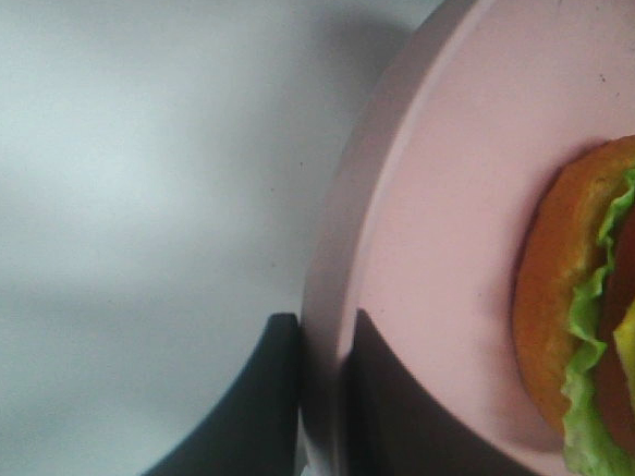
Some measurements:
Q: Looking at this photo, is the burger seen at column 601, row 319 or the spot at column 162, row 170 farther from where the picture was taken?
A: The spot at column 162, row 170.
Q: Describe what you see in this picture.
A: A close view shows dark gripper tips at the rim of a pink plate on a pale grey surface, with part of a burger-like sandwich with lettuce on the plate.
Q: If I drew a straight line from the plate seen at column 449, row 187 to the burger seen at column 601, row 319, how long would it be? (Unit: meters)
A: 0.054 m.
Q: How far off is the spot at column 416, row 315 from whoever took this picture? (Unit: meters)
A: 0.150 m.
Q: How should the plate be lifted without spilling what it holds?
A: Grip the rim firmly and keep the plate level while lifting it slowly.
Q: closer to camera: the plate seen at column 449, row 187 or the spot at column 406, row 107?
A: The spot at column 406, row 107.
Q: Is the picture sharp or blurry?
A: It is rather soft and blurry overall.
